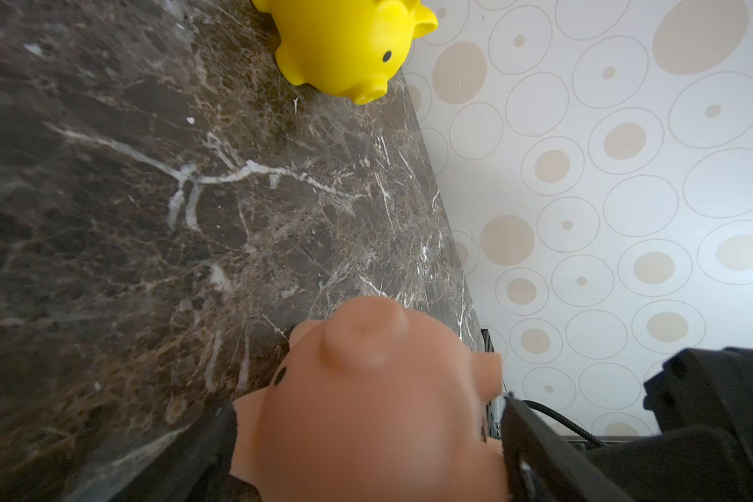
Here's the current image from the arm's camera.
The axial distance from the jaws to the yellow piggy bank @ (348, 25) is 6.8 inches.
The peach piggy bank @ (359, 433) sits 0.2 inches from the gripper's fingertips.
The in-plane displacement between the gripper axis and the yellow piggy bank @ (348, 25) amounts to 0.5 inches left and 4.7 inches up.
